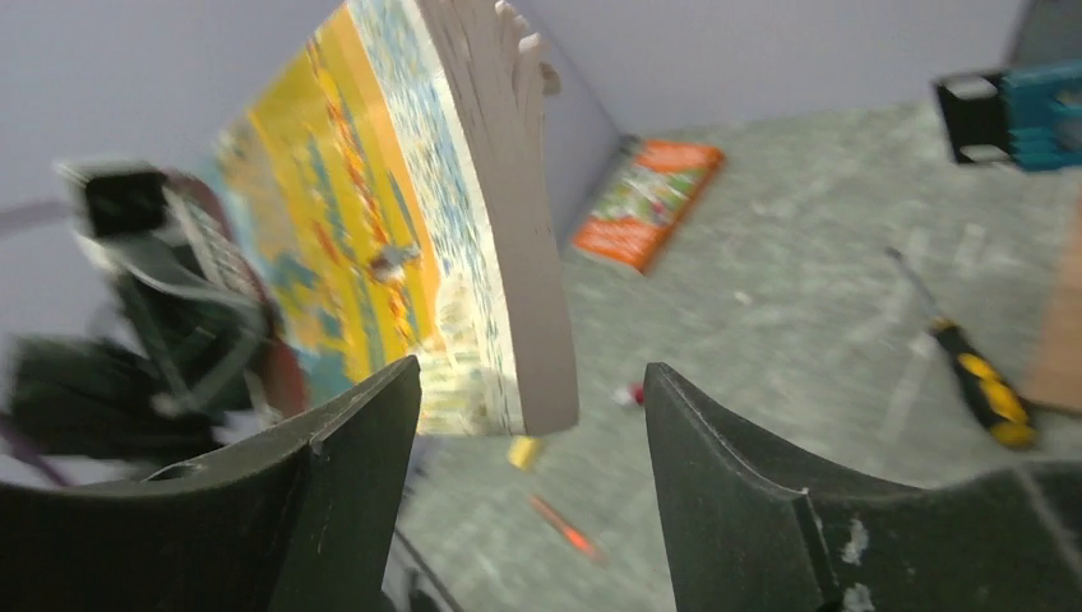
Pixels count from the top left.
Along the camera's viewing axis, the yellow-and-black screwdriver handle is 36.8cm out.
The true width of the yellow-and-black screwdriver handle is 3.0cm.
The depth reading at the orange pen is 59.4cm.
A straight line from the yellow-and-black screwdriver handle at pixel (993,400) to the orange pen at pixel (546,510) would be 40.9cm long.
